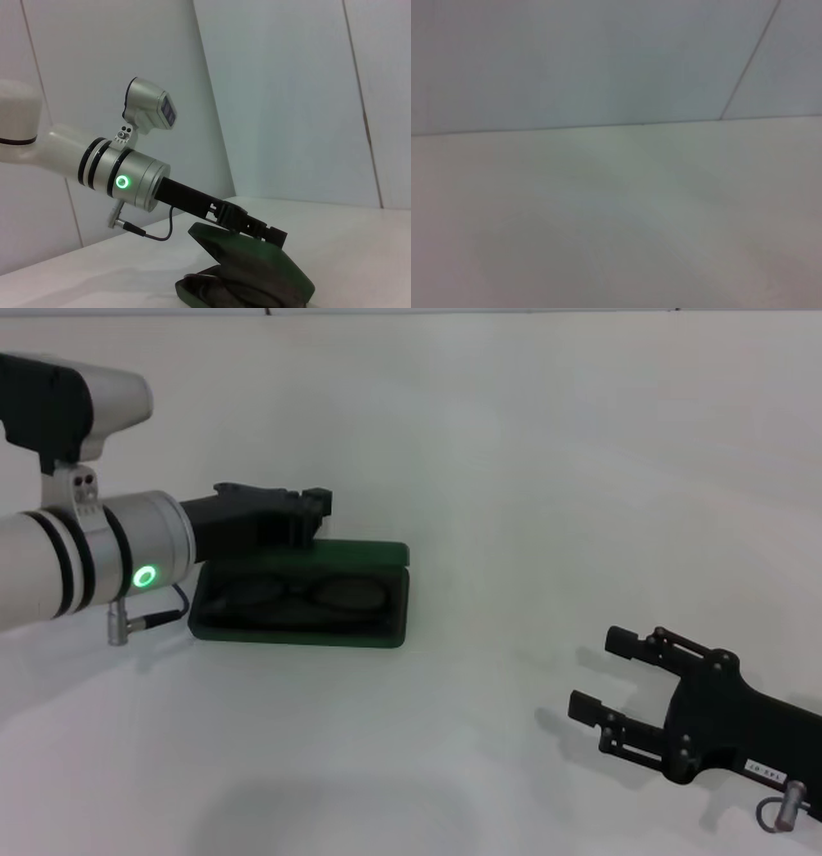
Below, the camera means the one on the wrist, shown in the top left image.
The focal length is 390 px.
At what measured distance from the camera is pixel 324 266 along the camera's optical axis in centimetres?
47.3

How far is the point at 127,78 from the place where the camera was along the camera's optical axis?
0.861 metres

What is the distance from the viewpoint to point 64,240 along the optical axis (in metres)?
0.787

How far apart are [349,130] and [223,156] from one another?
0.412m

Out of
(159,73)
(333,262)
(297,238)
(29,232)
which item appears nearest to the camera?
(333,262)

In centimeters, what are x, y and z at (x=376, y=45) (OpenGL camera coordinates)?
(24.3, 16.0, -57.4)

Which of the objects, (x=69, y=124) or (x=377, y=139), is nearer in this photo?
(x=377, y=139)

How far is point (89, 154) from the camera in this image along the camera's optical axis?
1.335 ft

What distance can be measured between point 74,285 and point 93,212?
24.8 cm

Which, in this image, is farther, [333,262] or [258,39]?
[258,39]

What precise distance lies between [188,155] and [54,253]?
0.365 meters

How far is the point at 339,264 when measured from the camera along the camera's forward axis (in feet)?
1.540

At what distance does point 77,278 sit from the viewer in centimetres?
61.8

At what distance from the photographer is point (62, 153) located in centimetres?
41.0

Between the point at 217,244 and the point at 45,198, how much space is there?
1.616 feet

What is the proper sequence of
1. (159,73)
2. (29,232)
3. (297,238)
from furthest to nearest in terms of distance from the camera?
(159,73)
(29,232)
(297,238)

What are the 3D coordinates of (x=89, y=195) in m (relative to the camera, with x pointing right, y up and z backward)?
(-0.251, -0.084, -0.815)

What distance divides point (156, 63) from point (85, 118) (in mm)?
212

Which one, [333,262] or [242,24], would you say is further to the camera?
[242,24]

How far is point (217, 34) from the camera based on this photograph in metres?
0.904

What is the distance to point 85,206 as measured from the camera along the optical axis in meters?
0.811

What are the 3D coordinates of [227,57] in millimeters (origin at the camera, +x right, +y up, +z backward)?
(41, 225, -896)

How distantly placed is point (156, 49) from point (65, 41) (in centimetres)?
20.2
